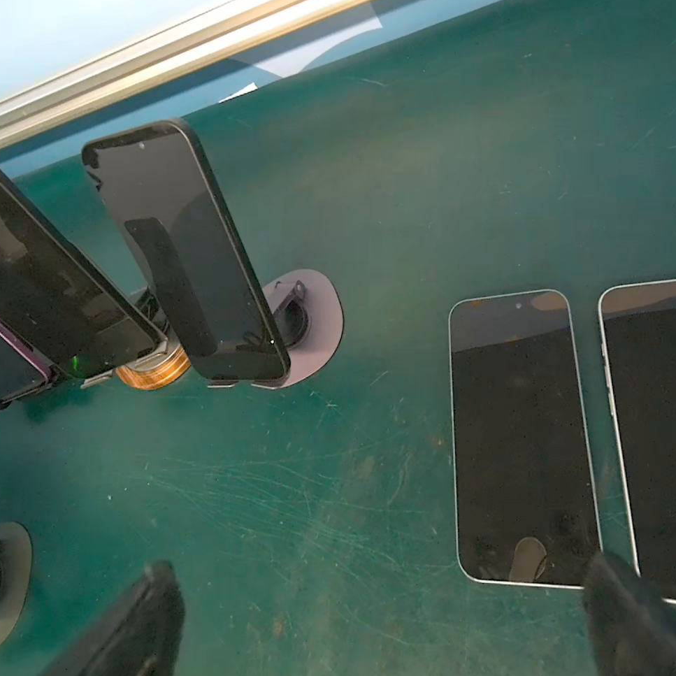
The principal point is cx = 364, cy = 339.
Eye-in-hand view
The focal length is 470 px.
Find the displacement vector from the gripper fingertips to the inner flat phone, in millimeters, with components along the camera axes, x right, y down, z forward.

81, 14, 168

